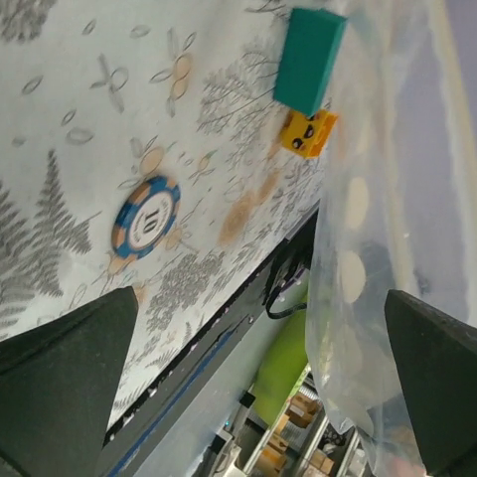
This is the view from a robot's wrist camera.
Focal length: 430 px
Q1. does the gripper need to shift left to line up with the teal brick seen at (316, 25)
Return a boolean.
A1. false

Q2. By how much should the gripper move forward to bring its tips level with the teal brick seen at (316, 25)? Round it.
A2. roughly 13 centimetres

